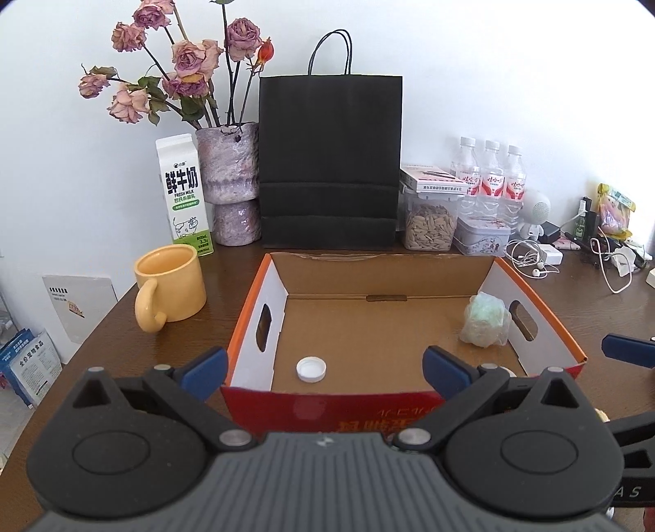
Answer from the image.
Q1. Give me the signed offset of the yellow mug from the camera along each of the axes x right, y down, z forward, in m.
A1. [-0.196, 0.001, 0.349]

